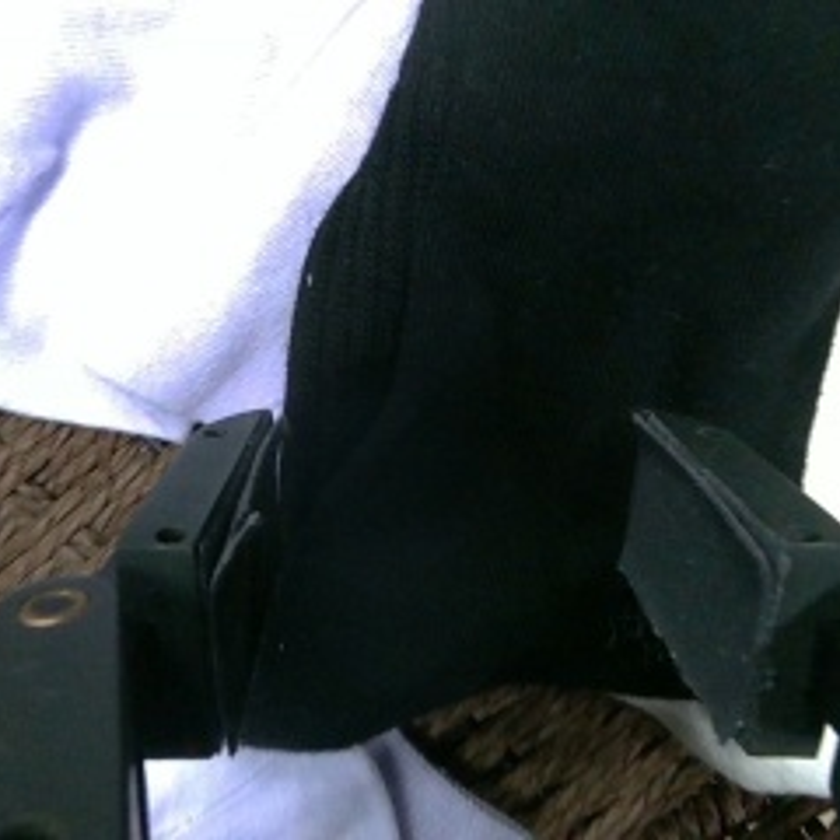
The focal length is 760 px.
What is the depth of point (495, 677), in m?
0.123
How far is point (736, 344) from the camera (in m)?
0.103
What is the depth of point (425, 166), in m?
0.096
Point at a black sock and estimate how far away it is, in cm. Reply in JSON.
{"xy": [607, 215], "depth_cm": 9.8}
